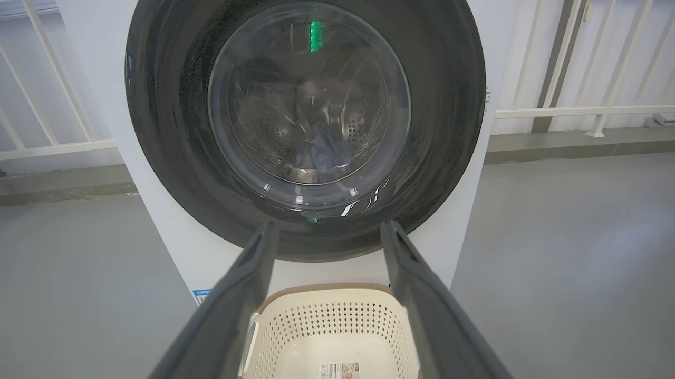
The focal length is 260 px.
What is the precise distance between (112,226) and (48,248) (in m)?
0.207

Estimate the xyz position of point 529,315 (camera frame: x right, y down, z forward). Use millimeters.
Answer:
(436, 296, 558)

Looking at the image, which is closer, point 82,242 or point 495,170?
point 82,242

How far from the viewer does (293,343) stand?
0.537 m

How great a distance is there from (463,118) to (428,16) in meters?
0.137

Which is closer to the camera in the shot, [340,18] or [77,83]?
[340,18]

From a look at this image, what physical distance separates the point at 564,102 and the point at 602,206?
599mm

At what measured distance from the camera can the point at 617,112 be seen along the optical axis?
1.154 metres

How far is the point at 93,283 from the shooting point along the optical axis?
0.724 metres

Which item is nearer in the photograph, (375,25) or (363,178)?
(375,25)

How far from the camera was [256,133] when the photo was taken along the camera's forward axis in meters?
0.410

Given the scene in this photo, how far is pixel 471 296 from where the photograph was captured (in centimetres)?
61.4

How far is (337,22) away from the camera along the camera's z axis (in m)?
0.328

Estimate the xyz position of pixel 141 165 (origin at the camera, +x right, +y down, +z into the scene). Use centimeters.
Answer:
(-30.1, -2.9, 39.2)

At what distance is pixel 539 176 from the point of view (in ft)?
3.719

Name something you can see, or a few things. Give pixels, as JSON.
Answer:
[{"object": "clothes", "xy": [327, 150]}]

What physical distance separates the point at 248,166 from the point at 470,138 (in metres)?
0.344

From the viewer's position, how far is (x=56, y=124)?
98.4cm
